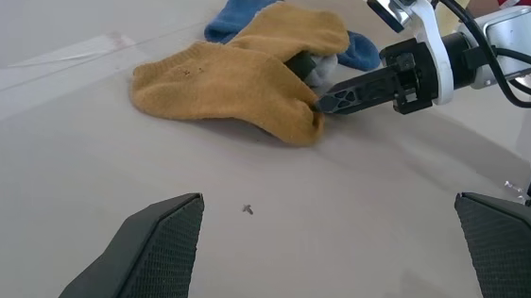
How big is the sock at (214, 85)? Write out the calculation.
Physical span ≈ 15.9 cm
Edges: (135, 69), (313, 105)
Span in the image = sqrt((313 - 135)^2 + (105 - 69)^2) = 182 px
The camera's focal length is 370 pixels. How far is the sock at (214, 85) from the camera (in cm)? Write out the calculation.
Distance = focal length * physical span / span in the image = 370 * 15.9 / 182 = 32.3 cm
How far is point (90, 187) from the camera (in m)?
0.239
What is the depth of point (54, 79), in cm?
30.4
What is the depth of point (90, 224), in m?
0.220
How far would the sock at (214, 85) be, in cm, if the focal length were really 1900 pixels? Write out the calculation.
Distance = focal length * physical span / span in the image = 1900 * 15.9 / 182 = 166.0 cm
